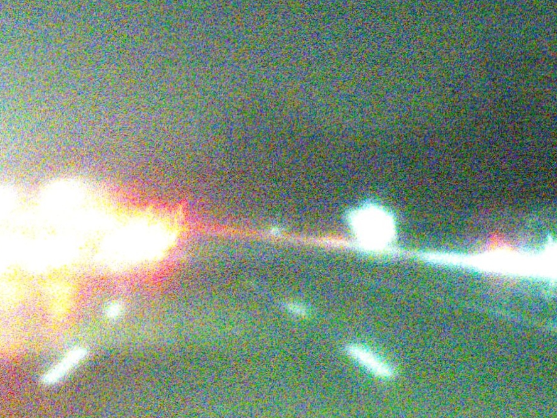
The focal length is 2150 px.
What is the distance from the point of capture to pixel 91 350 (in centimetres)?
2623

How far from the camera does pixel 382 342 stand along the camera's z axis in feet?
90.0

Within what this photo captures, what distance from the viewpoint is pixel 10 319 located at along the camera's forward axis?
62.3 feet

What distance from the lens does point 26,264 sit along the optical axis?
60793 mm
